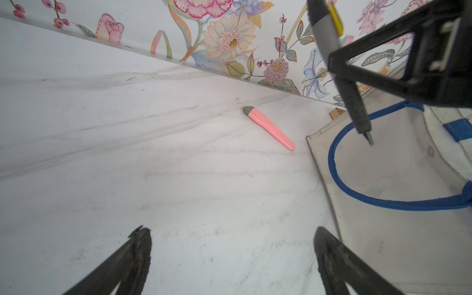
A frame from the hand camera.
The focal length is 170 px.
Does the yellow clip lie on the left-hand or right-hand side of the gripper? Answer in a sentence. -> To line up with the yellow clip, the gripper must shift right.
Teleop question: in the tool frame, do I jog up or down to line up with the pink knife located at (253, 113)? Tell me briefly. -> Go down.
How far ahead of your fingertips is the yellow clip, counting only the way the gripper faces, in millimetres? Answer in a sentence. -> The approach-axis offset between the TCP and the yellow clip is 113 millimeters.
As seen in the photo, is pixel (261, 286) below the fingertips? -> Yes.
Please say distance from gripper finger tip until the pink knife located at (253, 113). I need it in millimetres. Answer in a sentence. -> Distance from the claw tips to the pink knife is estimated at 331 millimeters.
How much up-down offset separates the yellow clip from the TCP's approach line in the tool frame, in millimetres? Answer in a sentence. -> On the wrist cam picture, the yellow clip is away from where the fingers aim, vertically, by 113 millimeters up.
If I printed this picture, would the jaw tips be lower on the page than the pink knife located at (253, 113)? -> Yes.
